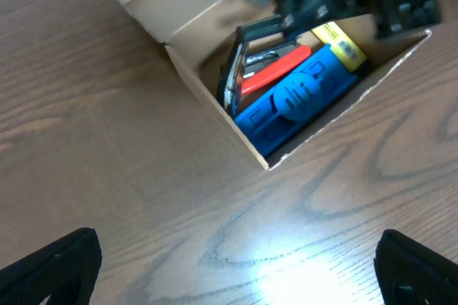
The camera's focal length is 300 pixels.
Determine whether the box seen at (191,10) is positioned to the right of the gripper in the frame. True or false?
false

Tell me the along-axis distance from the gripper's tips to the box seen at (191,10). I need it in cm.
Looking down the gripper's axis, the fingertips are behind the box seen at (191,10) by 20.5 cm.

